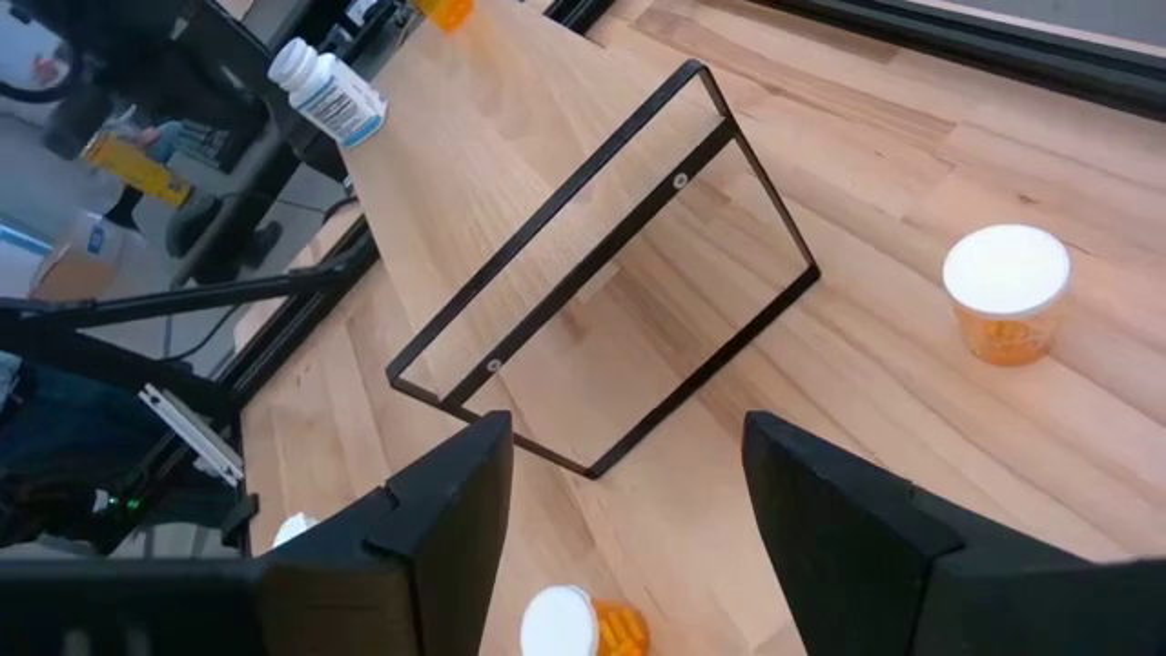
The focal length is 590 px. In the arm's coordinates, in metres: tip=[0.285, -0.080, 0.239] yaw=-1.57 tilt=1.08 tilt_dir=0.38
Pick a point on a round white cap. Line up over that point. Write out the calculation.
Round white cap: at (1006, 265)
Going straight down, the gripper lands at: (901, 615)
Error right in the picture: about 0.091 m
Error up in the picture: about 0.123 m
Picture right, in the arm's axes = (cos(yaw), sin(yaw)) = (cos(-1.57), sin(-1.57)) = (0.001, -1.000)
Picture up, in the arm's axes = (-sin(yaw), cos(yaw)) = (1.000, 0.001)
Move = error right * picture right + error up * picture up = 0.091 * (0.001, -1.000) + 0.123 * (1.000, 0.001) = (0.123, -0.091) m
Goal = tip + move = (0.285, -0.080) + (0.123, -0.091) = (0.408, -0.171) m
Distance to move = sqrt(0.123^2 + (-0.091)^2) = 0.153 m
Already lined up (within 0.02 m)? 0.153 >= 0.02, so no
